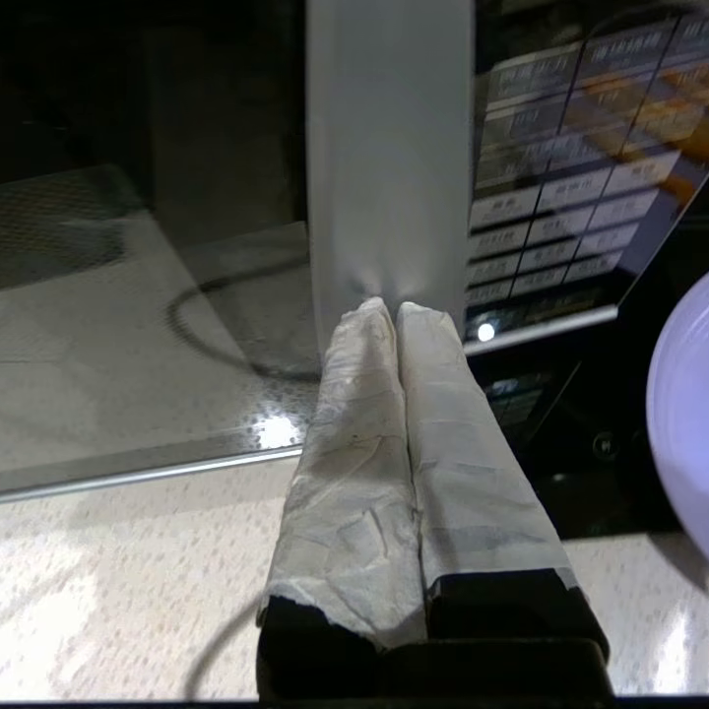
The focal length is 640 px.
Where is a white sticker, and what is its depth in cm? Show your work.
Position in the image: (620, 210)
Edges: (592, 217), (653, 202)
Span in pixels = √((653 − 592)² + (217 − 202)²) = 63 px
Physical span ≈ 2.2 cm
Depth = focal length × physical span / span in pixels = 640 × 2.2 / 63 = 22.3 cm
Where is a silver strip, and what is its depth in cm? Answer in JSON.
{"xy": [603, 313], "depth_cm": 30.5}
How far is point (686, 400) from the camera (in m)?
0.307
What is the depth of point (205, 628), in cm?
31.2
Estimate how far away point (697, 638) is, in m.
0.282
